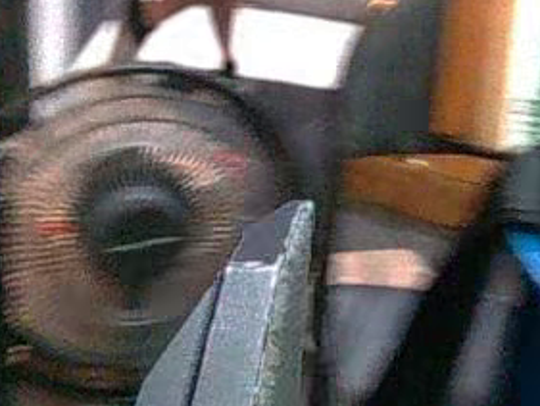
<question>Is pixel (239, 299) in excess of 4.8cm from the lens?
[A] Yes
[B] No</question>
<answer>[A] Yes</answer>
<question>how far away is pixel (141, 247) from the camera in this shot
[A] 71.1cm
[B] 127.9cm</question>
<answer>[A] 71.1cm</answer>
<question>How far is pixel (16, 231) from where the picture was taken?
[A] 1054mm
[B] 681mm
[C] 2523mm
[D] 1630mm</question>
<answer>[B] 681mm</answer>
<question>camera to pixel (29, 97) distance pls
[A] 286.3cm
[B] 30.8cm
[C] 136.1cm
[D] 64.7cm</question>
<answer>[D] 64.7cm</answer>
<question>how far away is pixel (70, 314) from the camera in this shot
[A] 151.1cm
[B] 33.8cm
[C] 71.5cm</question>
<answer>[C] 71.5cm</answer>
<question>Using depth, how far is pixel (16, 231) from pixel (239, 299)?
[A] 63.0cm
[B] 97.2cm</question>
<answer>[A] 63.0cm</answer>
